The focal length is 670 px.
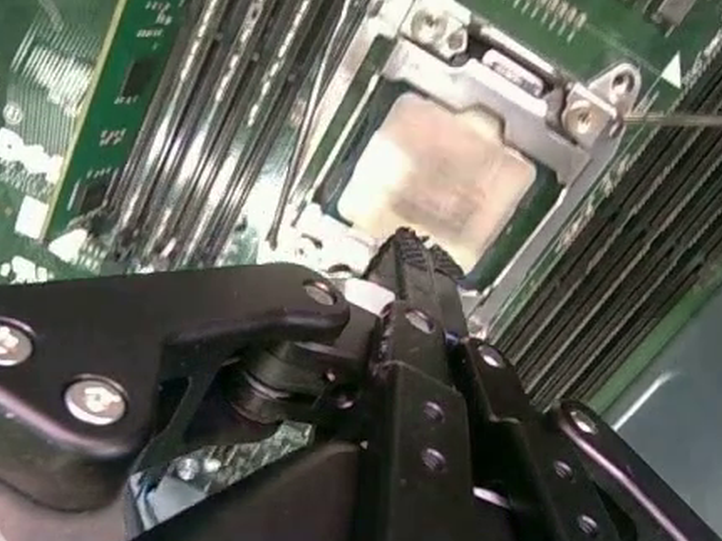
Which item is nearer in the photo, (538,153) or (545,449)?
(545,449)

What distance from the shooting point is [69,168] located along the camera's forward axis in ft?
0.517

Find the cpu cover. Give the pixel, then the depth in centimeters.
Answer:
(503, 71), 17.0 centimeters

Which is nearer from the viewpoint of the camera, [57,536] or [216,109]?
[57,536]

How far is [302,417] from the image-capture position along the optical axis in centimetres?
11.0

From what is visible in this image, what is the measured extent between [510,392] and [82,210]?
0.121 m

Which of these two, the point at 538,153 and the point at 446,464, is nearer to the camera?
the point at 446,464

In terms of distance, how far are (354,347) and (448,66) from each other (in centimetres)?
8.6

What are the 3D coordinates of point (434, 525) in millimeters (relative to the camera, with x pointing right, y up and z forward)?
(8, -27, 70)

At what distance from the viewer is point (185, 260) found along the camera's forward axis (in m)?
0.196

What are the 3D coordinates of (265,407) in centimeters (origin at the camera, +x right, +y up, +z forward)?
(-1.5, -2.2, 10.6)

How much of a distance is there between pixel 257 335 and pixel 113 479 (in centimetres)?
3.6

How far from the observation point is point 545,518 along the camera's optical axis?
81 mm

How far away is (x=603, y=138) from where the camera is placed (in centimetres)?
17.7

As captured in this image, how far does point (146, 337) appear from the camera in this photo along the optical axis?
8.1cm

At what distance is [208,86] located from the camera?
0.176 m

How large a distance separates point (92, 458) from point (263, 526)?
0.060ft

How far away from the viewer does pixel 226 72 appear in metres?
0.175
